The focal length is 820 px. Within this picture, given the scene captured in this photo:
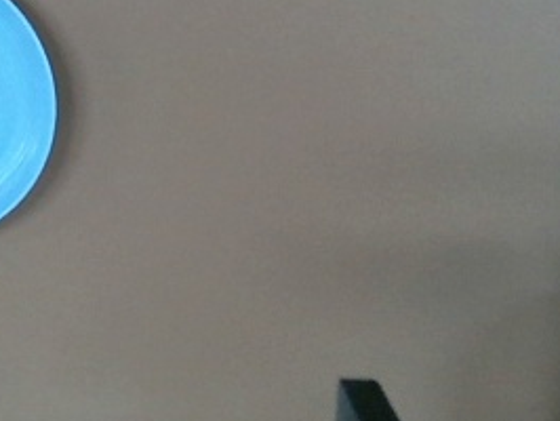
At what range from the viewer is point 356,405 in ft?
0.47

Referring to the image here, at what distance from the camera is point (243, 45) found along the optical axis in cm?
54.8

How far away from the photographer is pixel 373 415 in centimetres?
14.0

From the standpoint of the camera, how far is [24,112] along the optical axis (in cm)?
53.3

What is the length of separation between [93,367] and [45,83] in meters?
0.22

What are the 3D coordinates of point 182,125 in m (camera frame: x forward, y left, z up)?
(0.561, 0.068, 0.059)

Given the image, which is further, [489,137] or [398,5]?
[489,137]

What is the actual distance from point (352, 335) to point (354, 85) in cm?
18.7

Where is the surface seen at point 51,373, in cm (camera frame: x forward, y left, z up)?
(60.9, 17.0, -12.1)

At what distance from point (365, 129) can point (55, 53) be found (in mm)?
220

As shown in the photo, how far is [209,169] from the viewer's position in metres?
0.57

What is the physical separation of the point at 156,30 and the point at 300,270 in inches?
7.92

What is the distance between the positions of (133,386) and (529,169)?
0.33m

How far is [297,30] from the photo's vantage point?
55.0cm

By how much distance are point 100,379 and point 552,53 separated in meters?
0.40

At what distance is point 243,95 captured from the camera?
0.56 meters

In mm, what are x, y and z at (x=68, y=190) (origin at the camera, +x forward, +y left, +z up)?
(565, 149, 14)

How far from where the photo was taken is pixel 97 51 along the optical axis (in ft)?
1.76

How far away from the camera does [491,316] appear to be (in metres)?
0.64
